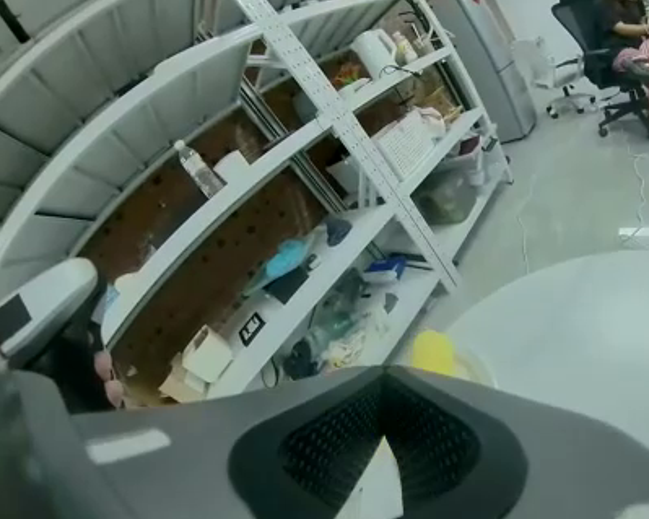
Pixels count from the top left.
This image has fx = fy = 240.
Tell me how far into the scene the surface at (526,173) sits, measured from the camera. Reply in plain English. From the lens, the surface at (526,173) is about 123.7 centimeters away.
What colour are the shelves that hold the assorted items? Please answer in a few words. The shelves are white.
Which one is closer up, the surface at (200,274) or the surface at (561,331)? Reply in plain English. Weighing the surface at (200,274) against the surface at (561,331) for camera distance, the nearer is the surface at (561,331).
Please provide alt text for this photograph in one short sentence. A wide-angle view from a gripper-mounted camera shows white metal shelves holding assorted items beside a round white surface.
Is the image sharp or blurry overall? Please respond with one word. Blurry
